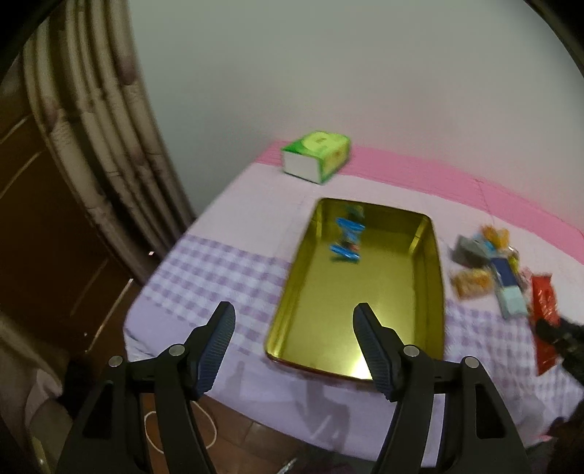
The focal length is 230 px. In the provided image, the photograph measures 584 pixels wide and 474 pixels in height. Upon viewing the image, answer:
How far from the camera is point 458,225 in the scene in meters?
0.34

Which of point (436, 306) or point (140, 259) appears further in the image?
point (140, 259)

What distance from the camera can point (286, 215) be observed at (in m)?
0.39

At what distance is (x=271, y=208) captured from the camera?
1.328 ft

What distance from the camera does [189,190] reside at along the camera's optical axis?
3.184 feet

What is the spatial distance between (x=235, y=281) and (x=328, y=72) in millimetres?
507

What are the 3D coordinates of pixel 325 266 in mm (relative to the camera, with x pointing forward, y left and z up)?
(309, -45, -28)

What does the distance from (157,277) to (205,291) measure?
0.10 meters

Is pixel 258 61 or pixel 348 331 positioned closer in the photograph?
pixel 348 331

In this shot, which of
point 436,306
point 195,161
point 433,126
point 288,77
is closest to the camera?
point 436,306

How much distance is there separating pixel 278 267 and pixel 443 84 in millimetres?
534

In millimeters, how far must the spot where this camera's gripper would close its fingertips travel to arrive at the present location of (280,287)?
166

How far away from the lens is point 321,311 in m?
0.27

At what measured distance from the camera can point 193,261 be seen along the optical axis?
33.7 centimetres

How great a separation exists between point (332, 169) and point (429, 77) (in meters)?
0.33

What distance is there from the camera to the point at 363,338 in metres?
0.09

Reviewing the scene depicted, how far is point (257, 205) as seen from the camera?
41.4cm

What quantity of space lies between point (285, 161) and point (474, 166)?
1.612ft

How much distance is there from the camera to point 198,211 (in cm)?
107.1

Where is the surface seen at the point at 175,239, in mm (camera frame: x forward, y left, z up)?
(1011, 578, 31)

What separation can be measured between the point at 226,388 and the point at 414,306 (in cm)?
25.1

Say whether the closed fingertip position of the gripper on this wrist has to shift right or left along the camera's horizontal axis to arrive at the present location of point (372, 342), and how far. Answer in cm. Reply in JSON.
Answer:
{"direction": "right", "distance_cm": 3.1}

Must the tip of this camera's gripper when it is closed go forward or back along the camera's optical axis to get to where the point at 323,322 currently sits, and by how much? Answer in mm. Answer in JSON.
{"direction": "forward", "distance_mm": 127}

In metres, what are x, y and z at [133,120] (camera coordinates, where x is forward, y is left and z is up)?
(0.621, 0.626, 0.494)

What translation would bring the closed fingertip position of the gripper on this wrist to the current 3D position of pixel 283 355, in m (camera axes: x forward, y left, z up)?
(0.103, 0.010, -0.089)

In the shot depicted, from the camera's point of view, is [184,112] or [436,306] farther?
[184,112]

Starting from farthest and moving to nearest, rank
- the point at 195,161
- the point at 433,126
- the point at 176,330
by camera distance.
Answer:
the point at 195,161
the point at 433,126
the point at 176,330
